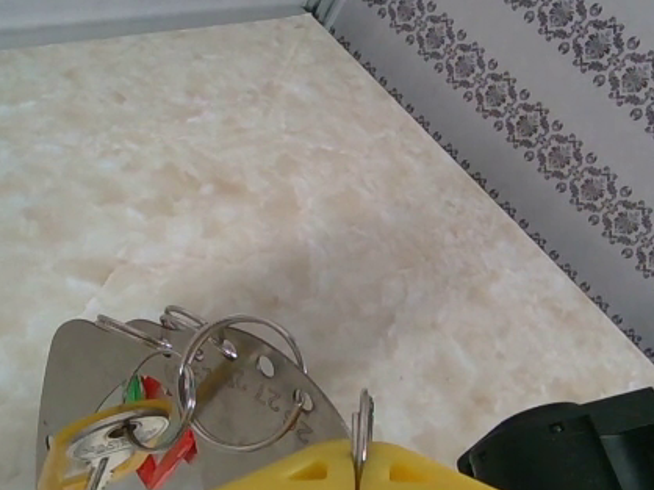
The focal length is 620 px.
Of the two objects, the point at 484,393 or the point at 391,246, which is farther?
the point at 391,246

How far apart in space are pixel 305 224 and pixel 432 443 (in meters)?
0.240

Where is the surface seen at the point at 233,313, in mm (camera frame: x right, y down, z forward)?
(-76, 57, 513)

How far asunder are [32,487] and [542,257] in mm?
610

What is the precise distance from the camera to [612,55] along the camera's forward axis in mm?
715

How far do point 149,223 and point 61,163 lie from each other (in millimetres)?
89

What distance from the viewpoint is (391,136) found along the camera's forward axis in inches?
30.86

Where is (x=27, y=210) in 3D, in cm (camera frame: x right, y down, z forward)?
(-23.4, -2.7, 48.9)

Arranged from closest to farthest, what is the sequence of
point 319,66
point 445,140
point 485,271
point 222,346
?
point 222,346 → point 485,271 → point 319,66 → point 445,140

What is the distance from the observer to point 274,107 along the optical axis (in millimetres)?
712

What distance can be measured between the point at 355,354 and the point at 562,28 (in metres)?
0.489

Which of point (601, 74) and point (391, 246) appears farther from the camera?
point (601, 74)

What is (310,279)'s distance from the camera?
57.3 centimetres

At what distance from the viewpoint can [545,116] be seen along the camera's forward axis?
792 mm

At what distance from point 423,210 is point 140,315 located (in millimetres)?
363

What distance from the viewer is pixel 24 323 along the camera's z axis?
17.01 inches

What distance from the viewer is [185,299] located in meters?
0.501

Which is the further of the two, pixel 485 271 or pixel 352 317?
pixel 485 271

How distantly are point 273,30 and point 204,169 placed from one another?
303 millimetres

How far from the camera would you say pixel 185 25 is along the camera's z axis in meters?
0.751

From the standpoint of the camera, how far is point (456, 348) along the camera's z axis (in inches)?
23.65

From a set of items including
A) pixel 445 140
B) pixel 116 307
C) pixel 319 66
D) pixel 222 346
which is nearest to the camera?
pixel 222 346

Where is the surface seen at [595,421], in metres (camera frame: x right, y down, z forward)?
(0.089, 0.058, 0.199)
